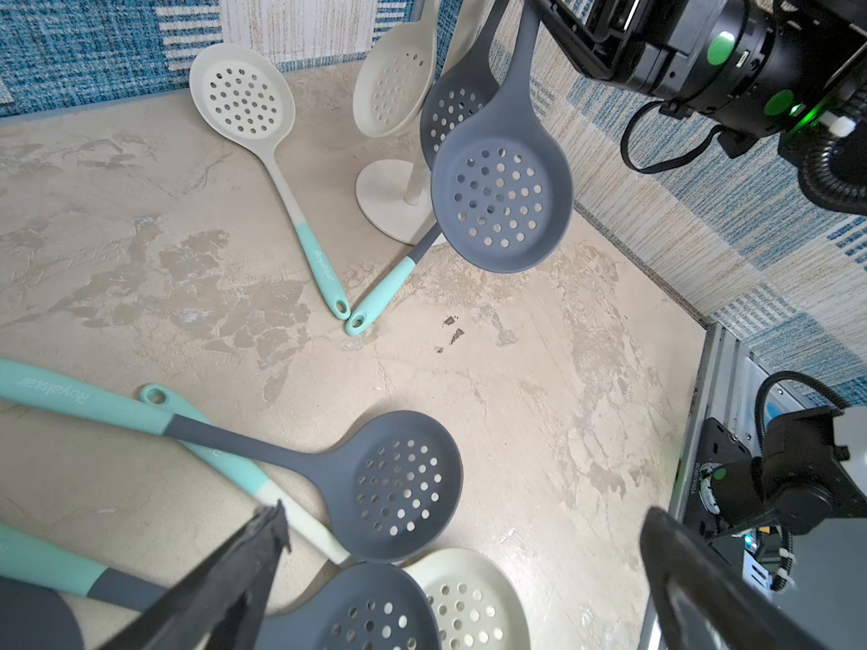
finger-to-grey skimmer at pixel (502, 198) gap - 21 centimetres.
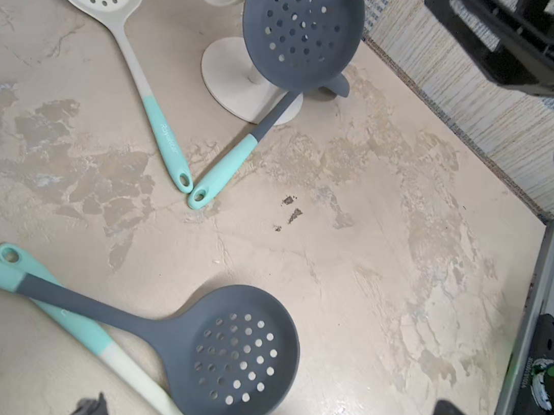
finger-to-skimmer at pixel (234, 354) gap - 19 centimetres.
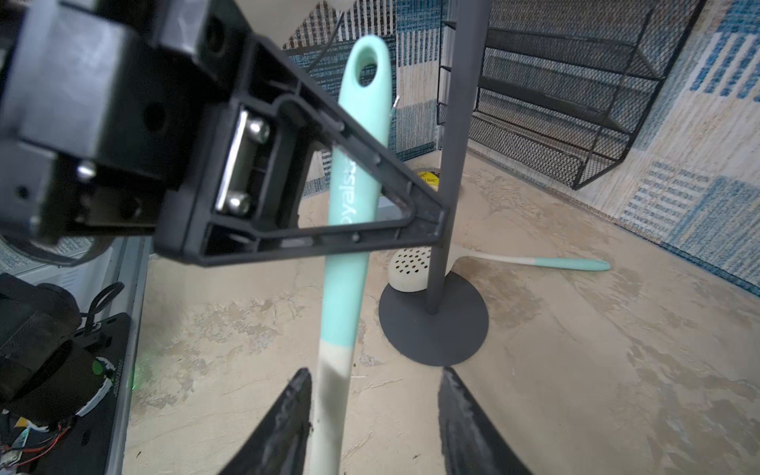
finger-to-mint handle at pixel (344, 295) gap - 3 centimetres.
